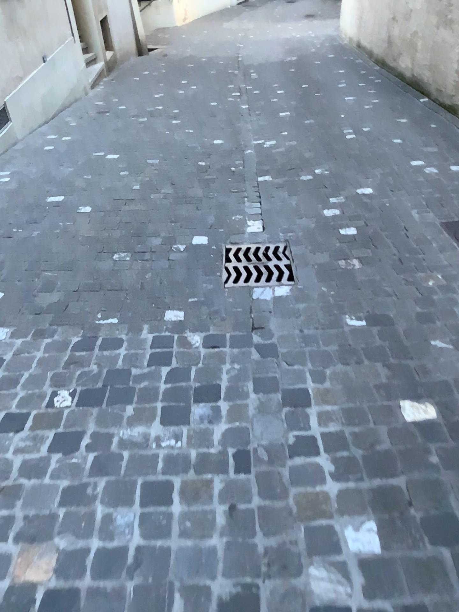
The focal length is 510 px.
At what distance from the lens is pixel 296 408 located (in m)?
1.76

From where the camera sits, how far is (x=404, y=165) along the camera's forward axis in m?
3.89

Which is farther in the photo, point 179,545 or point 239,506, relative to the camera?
point 239,506

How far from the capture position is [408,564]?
1248 mm

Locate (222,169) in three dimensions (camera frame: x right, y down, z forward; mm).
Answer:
(-50, -1065, 4168)

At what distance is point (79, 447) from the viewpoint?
1635 mm

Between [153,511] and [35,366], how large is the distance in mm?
886

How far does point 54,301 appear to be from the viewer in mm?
2463

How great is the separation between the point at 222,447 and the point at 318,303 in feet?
3.07

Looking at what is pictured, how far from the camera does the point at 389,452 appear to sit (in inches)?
61.2

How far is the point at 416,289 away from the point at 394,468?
108 cm

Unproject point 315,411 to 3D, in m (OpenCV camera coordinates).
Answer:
(0.30, 0.38, 1.74)

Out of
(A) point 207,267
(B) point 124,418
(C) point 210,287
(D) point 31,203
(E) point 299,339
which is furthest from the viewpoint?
(D) point 31,203

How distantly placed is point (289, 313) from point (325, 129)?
10.7ft

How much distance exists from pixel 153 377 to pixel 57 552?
730 mm

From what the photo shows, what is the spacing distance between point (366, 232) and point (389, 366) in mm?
1228

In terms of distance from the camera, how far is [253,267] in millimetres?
2678

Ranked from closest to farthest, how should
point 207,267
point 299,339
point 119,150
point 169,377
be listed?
point 169,377, point 299,339, point 207,267, point 119,150

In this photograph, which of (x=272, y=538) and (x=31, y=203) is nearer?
(x=272, y=538)

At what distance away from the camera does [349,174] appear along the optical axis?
150 inches

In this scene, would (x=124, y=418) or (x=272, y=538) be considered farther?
(x=124, y=418)

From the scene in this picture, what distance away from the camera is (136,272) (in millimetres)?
2682

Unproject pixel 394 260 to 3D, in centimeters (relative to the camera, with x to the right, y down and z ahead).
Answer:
(85, -20, 261)
